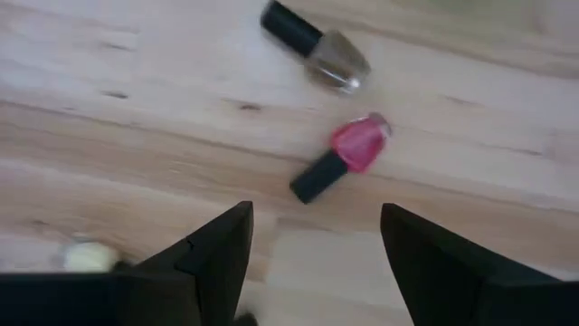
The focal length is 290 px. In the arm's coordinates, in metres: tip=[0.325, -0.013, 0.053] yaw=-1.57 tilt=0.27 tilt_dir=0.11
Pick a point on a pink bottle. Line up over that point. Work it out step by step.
Pink bottle: at (343, 157)
Going straight down, the gripper lands at: (312, 192)
Offset right in the image ≈ 0.015 m
Offset up in the image ≈ 0.019 m
Image right, in the arm's axes = (cos(yaw), sin(yaw)) = (cos(-1.57), sin(-1.57)) = (0.001, -1.000)
Image up, in the arm's axes = (-sin(yaw), cos(yaw)) = (1.000, 0.001)
Move = offset right × image right + offset up × image up = 0.015 × (0.001, -1.000) + 0.019 × (1.000, 0.001) = (0.019, -0.015) m
Goal = tip + move = (0.325, -0.013) + (0.019, -0.015) = (0.344, -0.028) m
Distance to move = √(0.019² + (-0.015)²) = 0.024 m
Lined up before the move (within 0.02 m)? 0.024 ≥ 0.02, so no
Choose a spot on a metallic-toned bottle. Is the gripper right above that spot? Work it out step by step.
Metallic-toned bottle: at (317, 47)
Going straight down, the gripper lands at: (312, 192)
Offset right in the image ≈ 0.001 m
Offset up in the image ≈ 0.074 m
Image right, in the arm's axes = (cos(yaw), sin(yaw)) = (cos(-1.57), sin(-1.57)) = (0.001, -1.000)
Image up, in the arm's axes = (-sin(yaw), cos(yaw)) = (1.000, 0.001)
Move = offset right × image right + offset up × image up = 0.001 × (0.001, -1.000) + 0.074 × (1.000, 0.001) = (0.074, -0.001) m
Goal = tip + move = (0.325, -0.013) + (0.074, -0.001) = (0.399, -0.014) m
Distance to move = √(0.074² + (-0.001)²) = 0.074 m
Lined up (within 0.02 m)? 0.074 ≥ 0.02, so no
